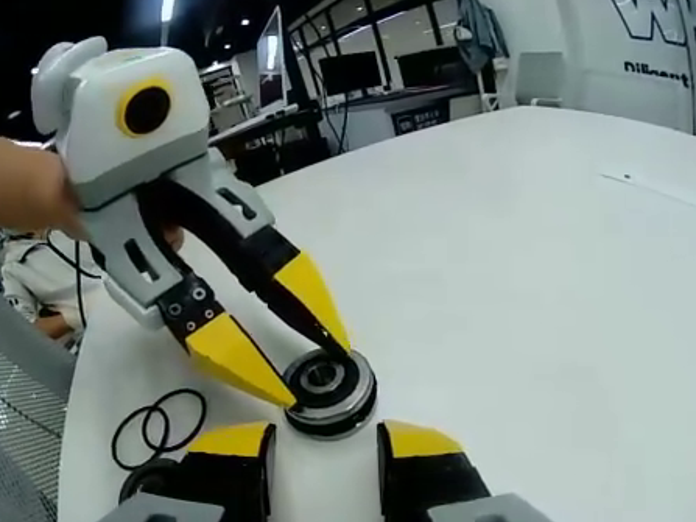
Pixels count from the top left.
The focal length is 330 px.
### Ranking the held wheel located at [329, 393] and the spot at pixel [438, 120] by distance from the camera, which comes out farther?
The spot at pixel [438, 120]

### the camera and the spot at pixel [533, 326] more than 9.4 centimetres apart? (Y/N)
Y

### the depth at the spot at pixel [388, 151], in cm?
56 centimetres

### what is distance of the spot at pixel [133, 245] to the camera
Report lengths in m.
0.12 metres

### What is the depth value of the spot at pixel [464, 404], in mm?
126 millimetres

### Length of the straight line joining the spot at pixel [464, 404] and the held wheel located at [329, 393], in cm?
6 centimetres

